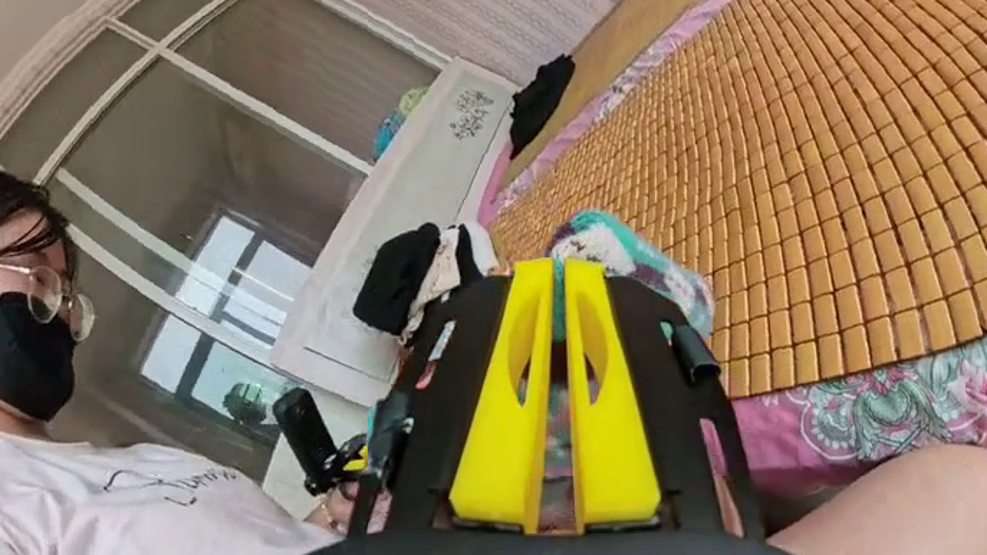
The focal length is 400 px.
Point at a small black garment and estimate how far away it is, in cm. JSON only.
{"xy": [401, 268], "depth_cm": 99.6}
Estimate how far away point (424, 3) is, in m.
1.90
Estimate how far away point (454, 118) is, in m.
1.96
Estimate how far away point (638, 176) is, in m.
0.77
